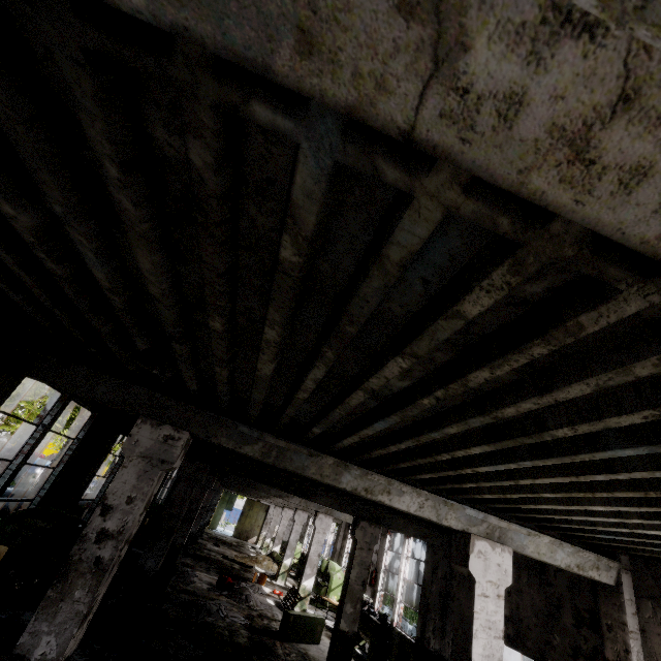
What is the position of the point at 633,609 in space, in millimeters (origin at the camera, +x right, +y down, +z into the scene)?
(5507, 5075, 6004)

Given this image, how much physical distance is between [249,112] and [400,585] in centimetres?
1671

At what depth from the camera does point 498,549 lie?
5855 millimetres

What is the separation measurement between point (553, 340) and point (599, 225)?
4.62 ft

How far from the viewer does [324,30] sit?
57cm

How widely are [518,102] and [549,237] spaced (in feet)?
3.26

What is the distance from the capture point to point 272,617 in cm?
1263

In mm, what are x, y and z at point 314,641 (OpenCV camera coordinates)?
(-545, 10607, 11258)

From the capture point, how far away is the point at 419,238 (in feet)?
5.15

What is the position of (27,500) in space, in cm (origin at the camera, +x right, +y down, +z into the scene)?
(-737, 413, 803)

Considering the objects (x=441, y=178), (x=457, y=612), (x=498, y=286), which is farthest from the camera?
(x=457, y=612)

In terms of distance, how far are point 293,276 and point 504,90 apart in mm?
1618

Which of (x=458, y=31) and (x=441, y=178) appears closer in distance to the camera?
(x=458, y=31)

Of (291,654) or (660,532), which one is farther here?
(291,654)

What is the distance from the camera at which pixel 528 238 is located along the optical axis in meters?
1.41

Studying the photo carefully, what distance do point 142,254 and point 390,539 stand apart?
17588mm

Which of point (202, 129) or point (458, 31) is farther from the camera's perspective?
point (202, 129)

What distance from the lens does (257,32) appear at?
1.96 ft

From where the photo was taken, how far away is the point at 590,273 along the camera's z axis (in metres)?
1.46

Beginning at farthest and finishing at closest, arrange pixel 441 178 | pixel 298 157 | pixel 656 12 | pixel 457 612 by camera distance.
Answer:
pixel 457 612, pixel 298 157, pixel 441 178, pixel 656 12

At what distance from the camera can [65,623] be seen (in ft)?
13.5

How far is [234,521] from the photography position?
172 feet

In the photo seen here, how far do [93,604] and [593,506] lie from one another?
22.1ft
